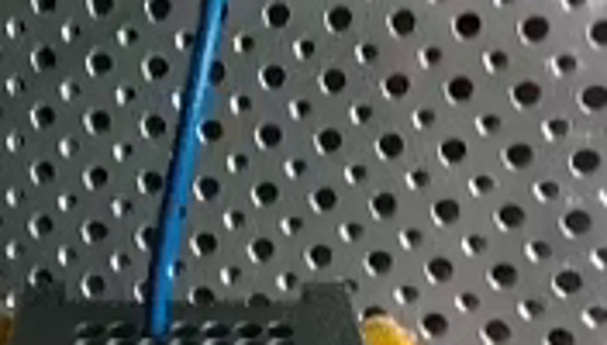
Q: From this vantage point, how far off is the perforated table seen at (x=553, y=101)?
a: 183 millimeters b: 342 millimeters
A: b
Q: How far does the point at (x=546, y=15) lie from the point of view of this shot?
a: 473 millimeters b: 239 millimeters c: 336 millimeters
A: c
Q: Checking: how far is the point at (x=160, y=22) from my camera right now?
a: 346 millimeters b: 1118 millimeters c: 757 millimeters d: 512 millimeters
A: a
